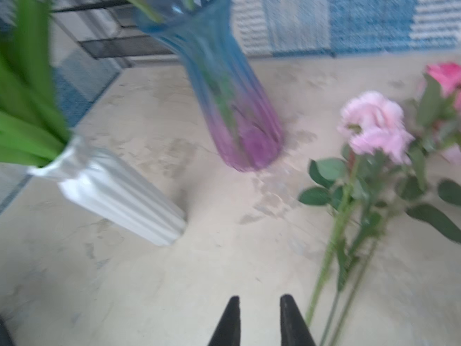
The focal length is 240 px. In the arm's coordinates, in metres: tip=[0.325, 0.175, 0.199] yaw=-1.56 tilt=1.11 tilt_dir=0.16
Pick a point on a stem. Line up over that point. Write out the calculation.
Stem: pixel (345, 208)
Where the gripper would land: (314, 342)
Offset right in the image ~ 0.056 m
Offset up in the image ~ 0.134 m
Image right, in the arm's axes = (cos(yaw), sin(yaw)) = (cos(-1.56), sin(-1.56)) = (0.011, -1.000)
Image up, in the arm's axes = (-sin(yaw), cos(yaw)) = (1.000, 0.011)
Move = offset right * image right + offset up * image up = 0.056 * (0.011, -1.000) + 0.134 * (1.000, 0.011) = (0.135, -0.055) m
Target = tip + move = (0.325, 0.175) + (0.135, -0.055) = (0.460, 0.120) m
Distance to move = sqrt(0.135**2 + (-0.055)**2) = 0.146 m
Lined up before the move (within 0.02 m)? 0.146 >= 0.02, so no
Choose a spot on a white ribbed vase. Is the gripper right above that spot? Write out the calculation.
White ribbed vase: pixel (97, 180)
Where the gripper would land: (314, 342)
Offset right in the image ~ -0.185 m
Offset up in the image ~ 0.122 m
Image right, in the arm's axes = (cos(yaw), sin(yaw)) = (cos(-1.56), sin(-1.56)) = (0.011, -1.000)
Image up, in the arm's axes = (-sin(yaw), cos(yaw)) = (1.000, 0.011)
Move = offset right * image right + offset up * image up = -0.185 * (0.011, -1.000) + 0.122 * (1.000, 0.011) = (0.120, 0.186) m
Target = tip + move = (0.325, 0.175) + (0.120, 0.186) = (0.445, 0.361) m
Distance to move = sqrt(0.120**2 + 0.186**2) = 0.221 m
Lined up (within 0.02 m)? 0.221 >= 0.02, so no
